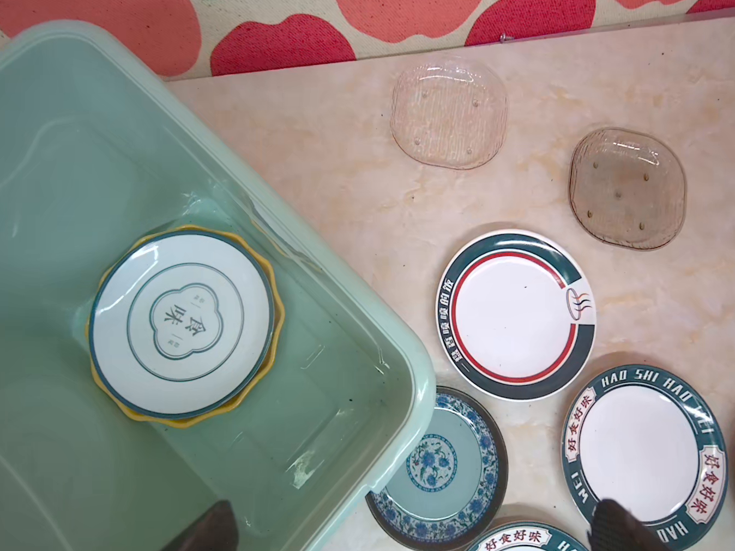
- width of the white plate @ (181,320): 17.7 centimetres.
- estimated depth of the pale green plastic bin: 29.8 centimetres.
